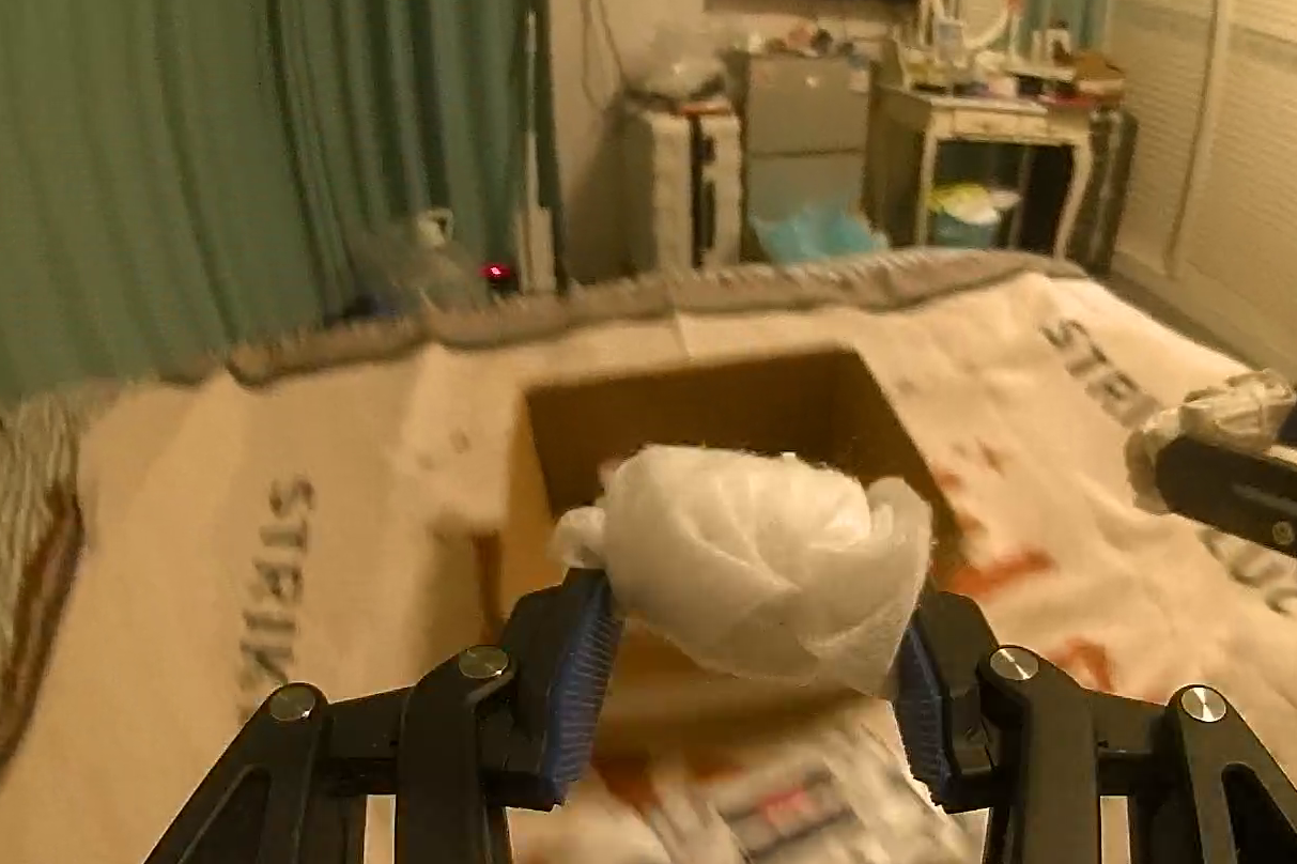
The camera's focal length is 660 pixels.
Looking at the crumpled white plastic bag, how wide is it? 37 millimetres
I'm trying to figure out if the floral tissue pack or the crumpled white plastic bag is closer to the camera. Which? The crumpled white plastic bag
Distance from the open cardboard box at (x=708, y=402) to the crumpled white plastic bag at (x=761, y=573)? 334 millimetres
